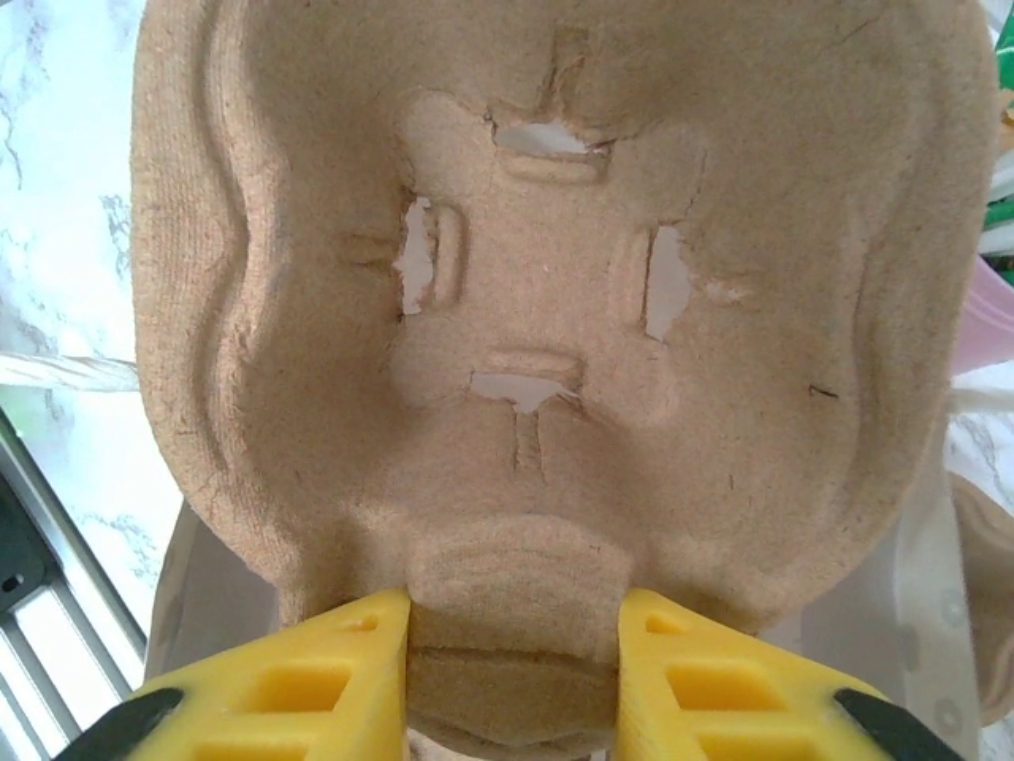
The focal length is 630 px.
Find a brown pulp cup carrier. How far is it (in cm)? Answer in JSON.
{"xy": [555, 286], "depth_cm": 11.1}
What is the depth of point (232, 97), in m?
0.076
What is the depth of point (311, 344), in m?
0.092
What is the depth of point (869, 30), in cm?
7.7
